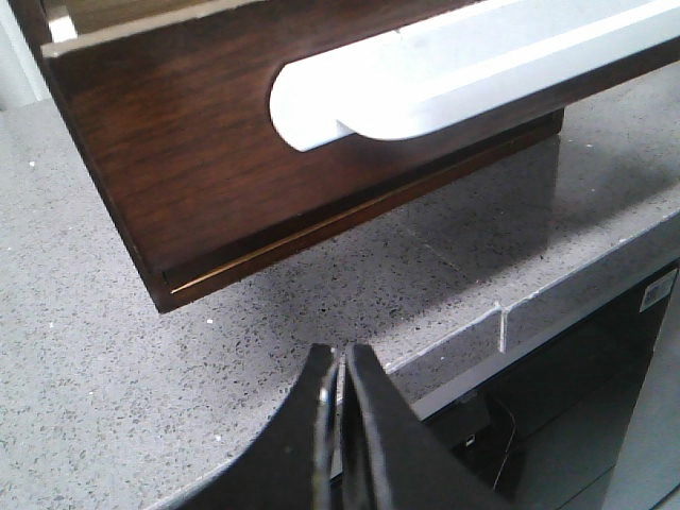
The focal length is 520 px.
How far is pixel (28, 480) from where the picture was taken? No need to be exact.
26 centimeters
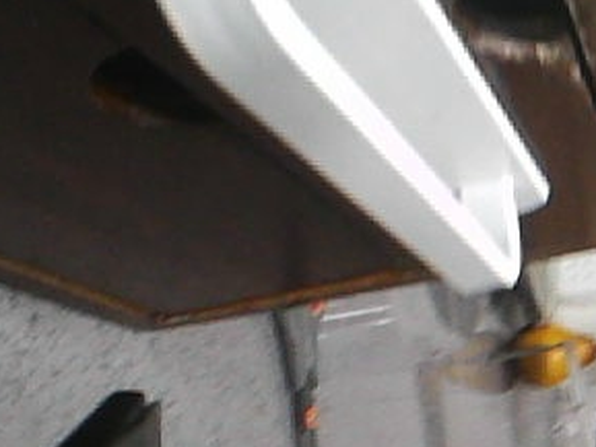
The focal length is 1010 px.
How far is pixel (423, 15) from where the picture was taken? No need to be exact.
18 centimeters
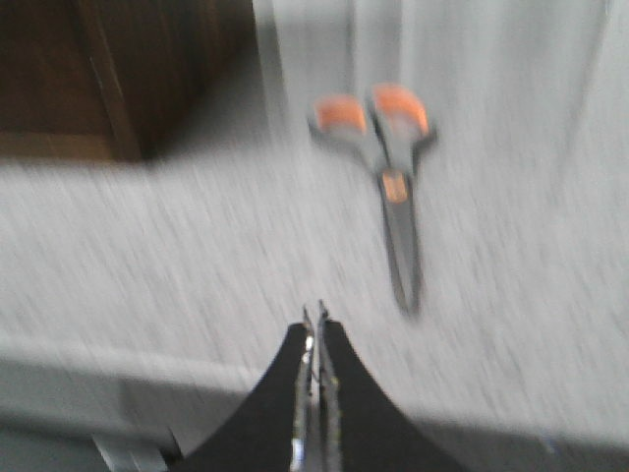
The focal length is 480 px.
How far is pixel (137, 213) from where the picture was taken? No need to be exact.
26 centimeters
